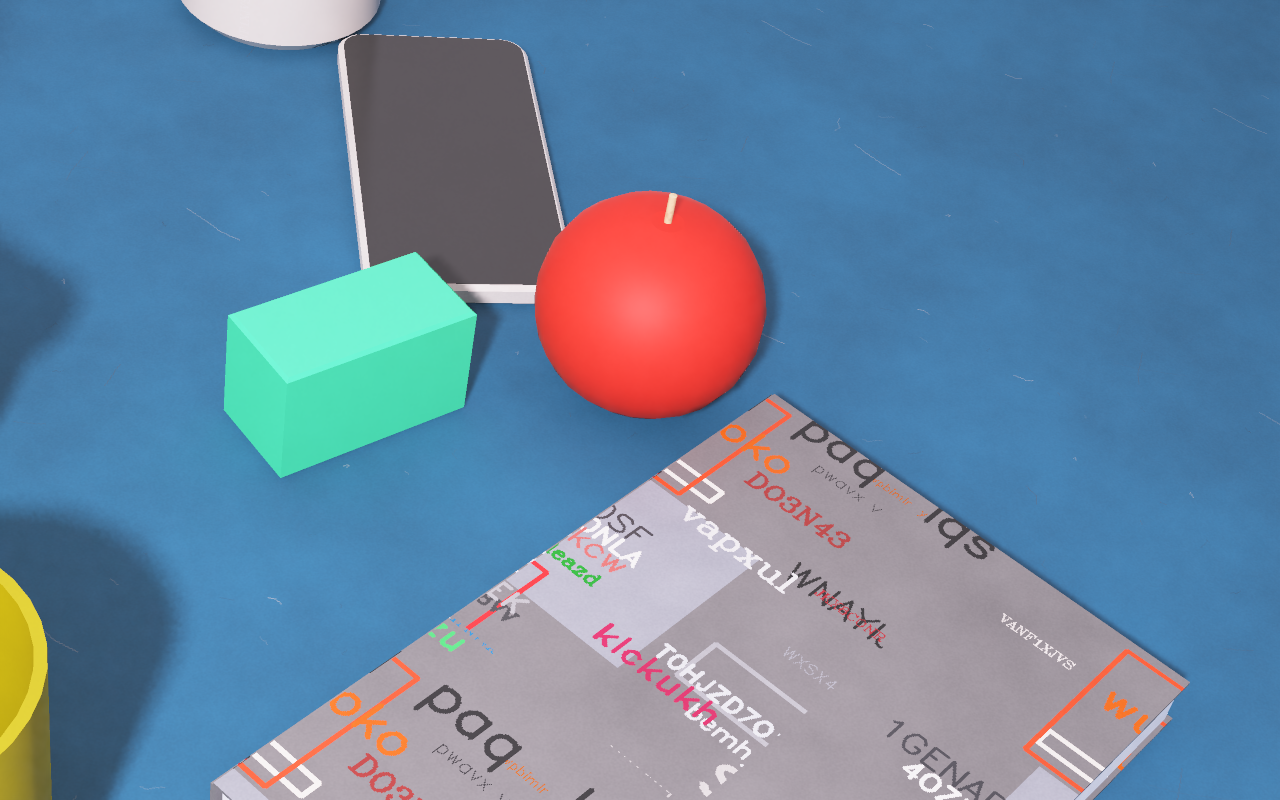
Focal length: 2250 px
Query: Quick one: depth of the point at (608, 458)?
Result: 71.1 centimetres.
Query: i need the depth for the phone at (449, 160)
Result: 79.8 centimetres.
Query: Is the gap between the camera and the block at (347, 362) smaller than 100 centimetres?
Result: Yes.
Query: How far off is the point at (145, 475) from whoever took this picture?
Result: 67.4 centimetres.
